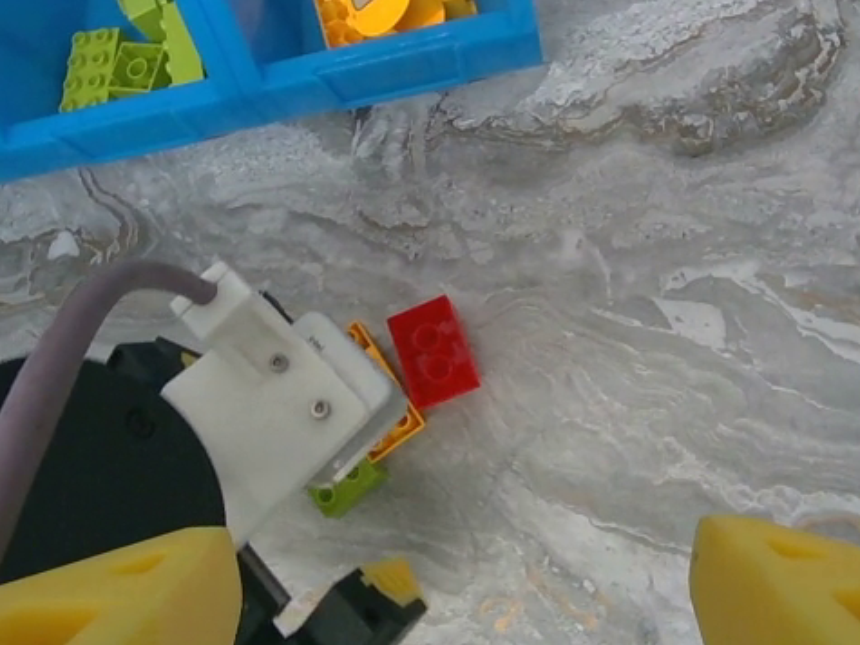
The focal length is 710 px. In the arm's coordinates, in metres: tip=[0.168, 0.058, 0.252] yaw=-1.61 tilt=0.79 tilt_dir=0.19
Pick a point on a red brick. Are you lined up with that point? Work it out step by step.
Red brick: at (433, 350)
Where the gripper would land, going straight down: (582, 531)
Gap right in the image ≈ -0.062 m
Gap up in the image ≈ 0.083 m
Image right, in the arm's axes = (cos(yaw), sin(yaw)) = (cos(-1.61), sin(-1.61)) = (-0.039, -0.999)
Image up, in the arm's axes = (-sin(yaw), cos(yaw)) = (0.999, -0.039)
Move = gap right · image right + gap up · image up = -0.062 · (-0.039, -0.999) + 0.083 · (0.999, -0.039) = (0.085, 0.059) m
Goal = tip + move = (0.168, 0.058) + (0.085, 0.059) = (0.253, 0.117) m
Length of the move = √(0.085² + 0.059²) = 0.103 m
Lined up (within 0.02 m)? 0.103 ≥ 0.02, so no
